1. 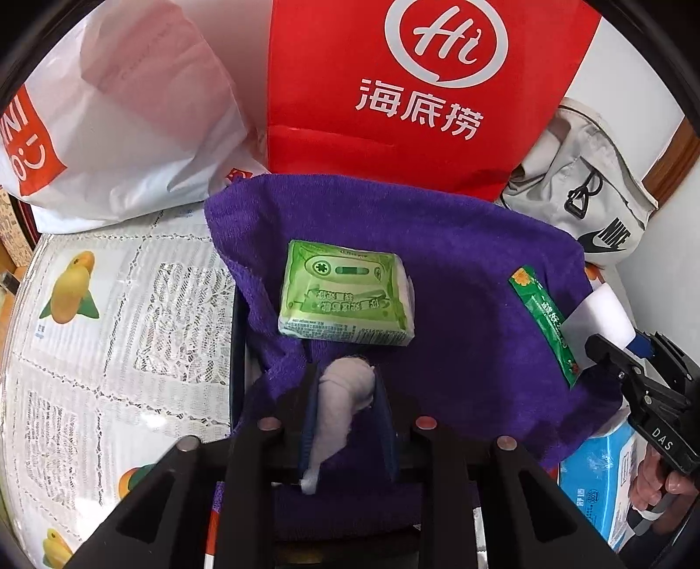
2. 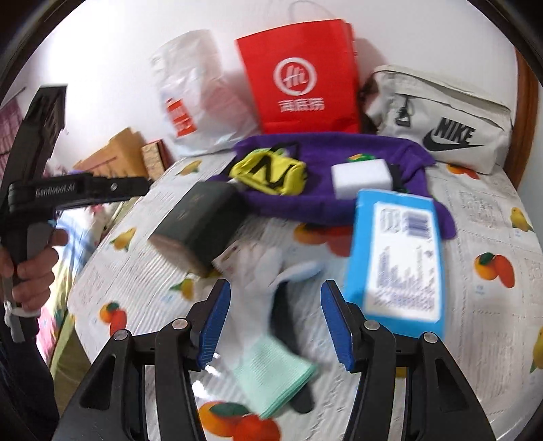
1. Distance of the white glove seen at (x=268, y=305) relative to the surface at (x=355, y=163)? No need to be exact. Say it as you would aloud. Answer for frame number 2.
twenty-two centimetres
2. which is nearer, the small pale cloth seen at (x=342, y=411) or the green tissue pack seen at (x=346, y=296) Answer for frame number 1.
the small pale cloth
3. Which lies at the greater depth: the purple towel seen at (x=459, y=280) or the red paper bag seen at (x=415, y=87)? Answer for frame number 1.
the purple towel
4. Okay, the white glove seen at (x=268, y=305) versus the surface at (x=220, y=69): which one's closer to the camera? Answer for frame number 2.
the white glove seen at (x=268, y=305)
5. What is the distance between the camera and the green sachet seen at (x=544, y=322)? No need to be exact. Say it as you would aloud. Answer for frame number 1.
nineteen centimetres
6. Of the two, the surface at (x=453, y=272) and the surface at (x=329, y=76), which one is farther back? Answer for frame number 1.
the surface at (x=453, y=272)
